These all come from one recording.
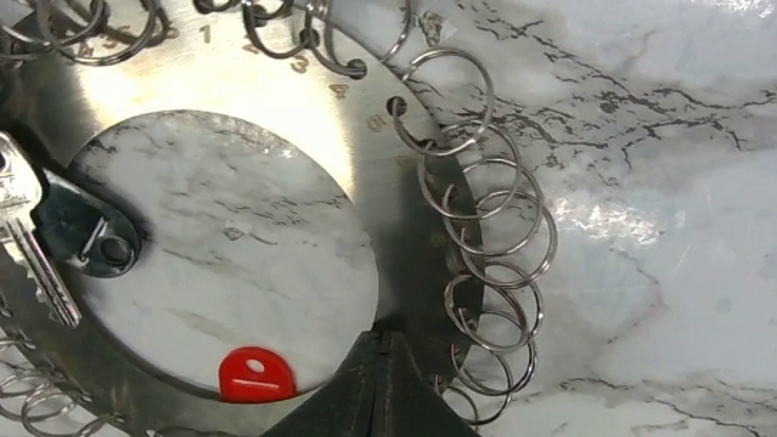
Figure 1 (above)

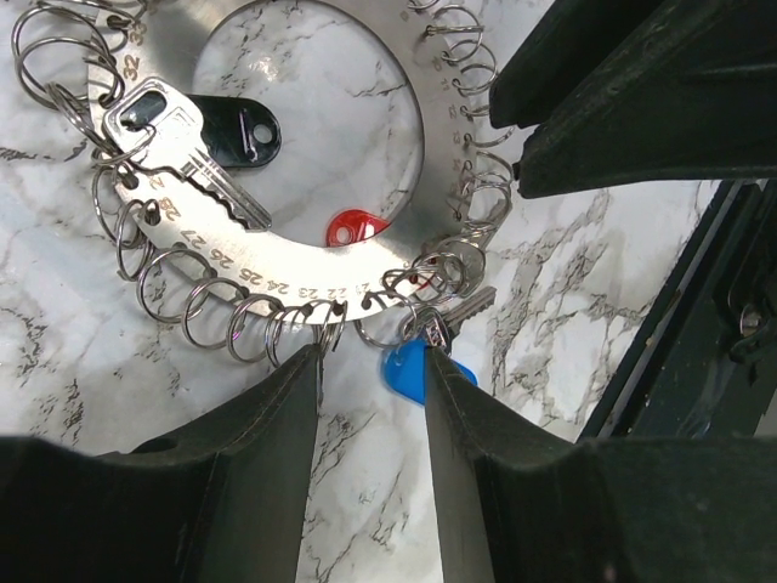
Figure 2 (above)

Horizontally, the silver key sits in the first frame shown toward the left.
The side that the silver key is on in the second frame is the left.
